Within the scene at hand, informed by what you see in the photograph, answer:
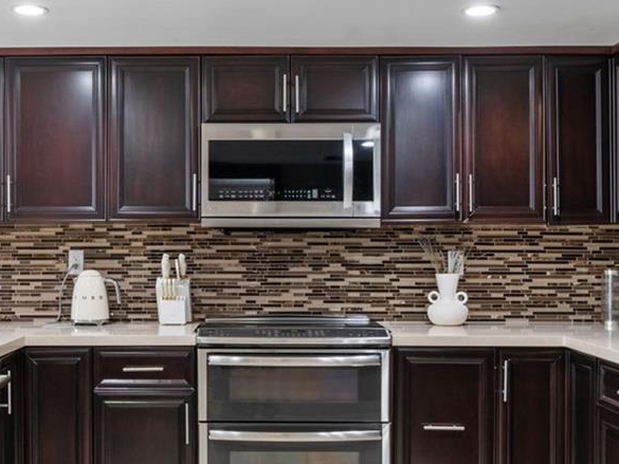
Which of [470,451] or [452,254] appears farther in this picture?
[452,254]

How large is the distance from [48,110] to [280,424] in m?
1.83

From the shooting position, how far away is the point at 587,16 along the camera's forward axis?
339 centimetres

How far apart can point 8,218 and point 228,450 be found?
4.99 ft

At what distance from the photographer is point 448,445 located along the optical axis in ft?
11.3

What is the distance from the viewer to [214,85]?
149 inches

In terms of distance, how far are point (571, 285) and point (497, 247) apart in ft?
1.37

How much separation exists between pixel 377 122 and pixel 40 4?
1583 millimetres

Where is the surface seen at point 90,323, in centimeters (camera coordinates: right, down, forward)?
(-103, 43, 371)

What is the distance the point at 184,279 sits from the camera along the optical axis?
154 inches

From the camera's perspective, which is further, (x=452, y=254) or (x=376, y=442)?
(x=452, y=254)

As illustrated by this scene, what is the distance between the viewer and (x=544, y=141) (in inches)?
154

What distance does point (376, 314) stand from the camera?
4.14m

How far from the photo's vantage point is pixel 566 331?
3712 mm

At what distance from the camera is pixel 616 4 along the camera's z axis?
323cm

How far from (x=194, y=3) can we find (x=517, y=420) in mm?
2149

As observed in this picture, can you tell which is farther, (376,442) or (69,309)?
(69,309)

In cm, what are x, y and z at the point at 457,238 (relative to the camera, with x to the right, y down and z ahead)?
(73, 3, 416)

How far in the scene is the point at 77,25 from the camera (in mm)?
3401

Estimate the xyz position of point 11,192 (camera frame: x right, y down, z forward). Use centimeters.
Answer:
(-143, -19, 376)

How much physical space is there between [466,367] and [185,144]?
5.30 feet
